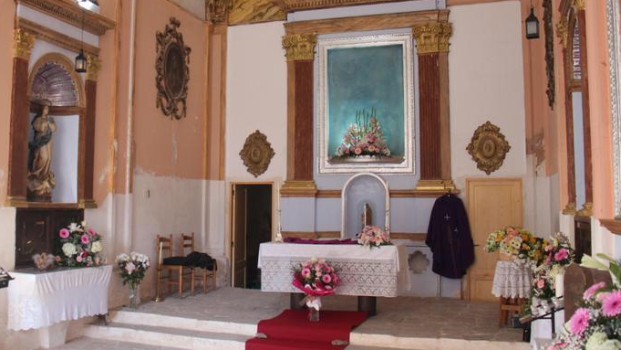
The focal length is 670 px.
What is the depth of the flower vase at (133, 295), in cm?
1037.5
